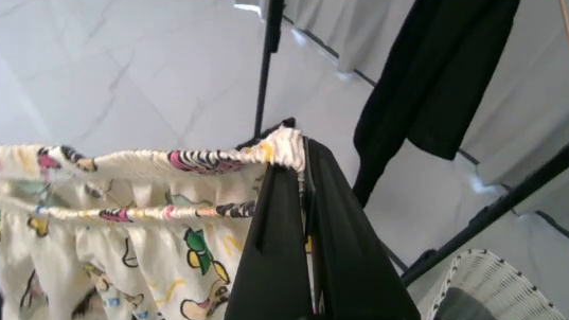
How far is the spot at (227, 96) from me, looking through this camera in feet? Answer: 4.9 ft
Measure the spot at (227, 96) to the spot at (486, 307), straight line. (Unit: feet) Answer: 3.8 ft
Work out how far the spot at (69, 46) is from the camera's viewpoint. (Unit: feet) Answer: 5.1 ft
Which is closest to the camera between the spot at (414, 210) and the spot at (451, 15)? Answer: the spot at (451, 15)
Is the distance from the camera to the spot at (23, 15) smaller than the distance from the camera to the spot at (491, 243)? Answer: no
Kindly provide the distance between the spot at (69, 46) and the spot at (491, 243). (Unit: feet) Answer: 6.4 ft
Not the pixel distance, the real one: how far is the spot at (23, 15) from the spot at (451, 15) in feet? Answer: 6.4 ft
